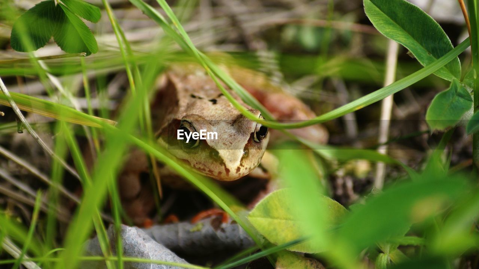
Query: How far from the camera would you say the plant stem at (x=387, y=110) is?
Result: 10.1 cm
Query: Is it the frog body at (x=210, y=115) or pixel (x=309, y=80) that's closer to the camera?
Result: the frog body at (x=210, y=115)
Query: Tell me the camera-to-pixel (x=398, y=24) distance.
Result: 6.8 cm
